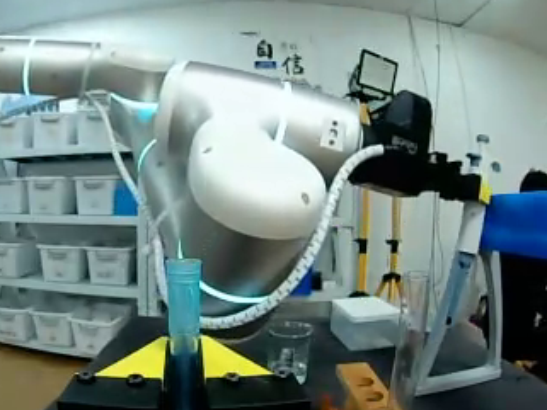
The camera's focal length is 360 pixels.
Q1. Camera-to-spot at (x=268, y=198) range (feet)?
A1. ~0.8ft

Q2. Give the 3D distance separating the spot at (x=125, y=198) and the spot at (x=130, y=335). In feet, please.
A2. ~4.8ft

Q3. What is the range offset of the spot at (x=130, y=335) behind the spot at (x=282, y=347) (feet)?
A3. ~0.5ft

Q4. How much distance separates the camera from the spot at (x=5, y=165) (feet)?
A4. ~7.0ft

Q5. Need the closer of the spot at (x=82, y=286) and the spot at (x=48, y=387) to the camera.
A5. the spot at (x=48, y=387)

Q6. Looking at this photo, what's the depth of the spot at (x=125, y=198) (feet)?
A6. ~6.3ft

